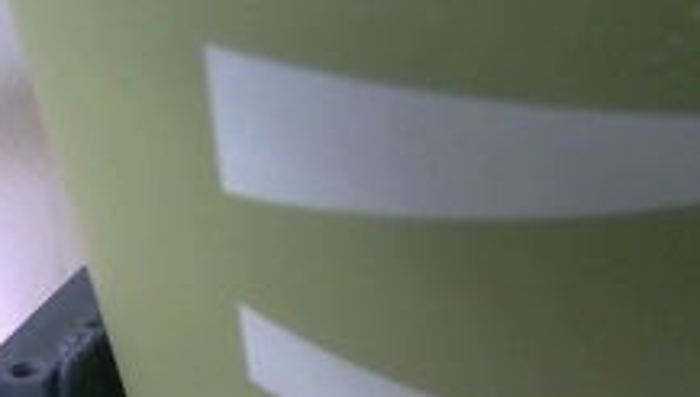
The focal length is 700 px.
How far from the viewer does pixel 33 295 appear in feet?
0.42

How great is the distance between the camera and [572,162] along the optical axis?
1.46 inches

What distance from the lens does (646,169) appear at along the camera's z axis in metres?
0.04

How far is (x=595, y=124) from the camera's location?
0.04 metres

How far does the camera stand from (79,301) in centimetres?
7.8

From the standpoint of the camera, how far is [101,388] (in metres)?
0.07

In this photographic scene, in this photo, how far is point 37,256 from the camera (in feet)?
0.41

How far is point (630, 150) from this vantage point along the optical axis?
3.7 cm

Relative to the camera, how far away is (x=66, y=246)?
127 millimetres
